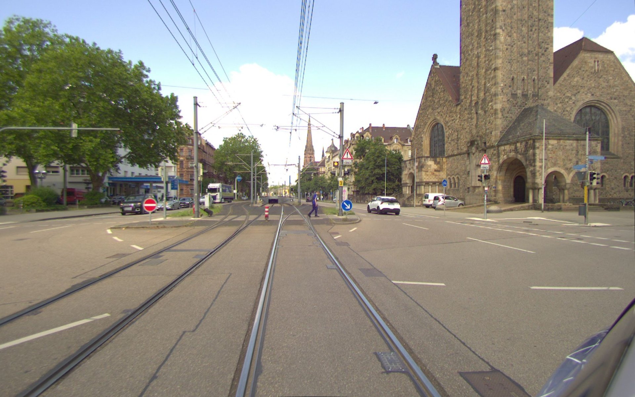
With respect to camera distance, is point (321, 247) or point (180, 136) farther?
point (180, 136)

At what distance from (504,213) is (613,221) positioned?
22.5 ft

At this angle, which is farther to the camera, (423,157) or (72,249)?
(423,157)

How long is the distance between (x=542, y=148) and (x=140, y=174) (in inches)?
3158

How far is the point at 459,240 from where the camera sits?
11106mm

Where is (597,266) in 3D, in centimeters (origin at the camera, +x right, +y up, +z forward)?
(609, -149, 703)

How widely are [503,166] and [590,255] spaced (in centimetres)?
3056

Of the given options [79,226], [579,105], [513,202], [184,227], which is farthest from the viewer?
[579,105]

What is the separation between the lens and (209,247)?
9.26m

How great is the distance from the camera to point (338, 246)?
30.9 feet

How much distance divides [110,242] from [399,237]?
9.60 m

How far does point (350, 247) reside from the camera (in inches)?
364

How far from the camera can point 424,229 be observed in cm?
1434

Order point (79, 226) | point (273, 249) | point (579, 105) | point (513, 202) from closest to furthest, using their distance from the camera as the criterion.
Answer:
point (273, 249), point (79, 226), point (513, 202), point (579, 105)

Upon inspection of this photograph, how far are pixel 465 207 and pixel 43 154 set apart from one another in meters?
43.9

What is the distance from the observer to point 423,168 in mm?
45684

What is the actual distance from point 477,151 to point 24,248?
41090 mm

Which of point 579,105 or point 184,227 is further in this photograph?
point 579,105

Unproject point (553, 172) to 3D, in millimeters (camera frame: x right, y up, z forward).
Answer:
(26687, 2371, 36527)

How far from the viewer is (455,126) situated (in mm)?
43964

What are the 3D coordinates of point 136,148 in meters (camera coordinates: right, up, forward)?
(-22.65, 5.68, 42.16)

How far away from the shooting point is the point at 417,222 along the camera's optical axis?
1823cm

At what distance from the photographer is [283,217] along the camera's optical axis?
829 inches
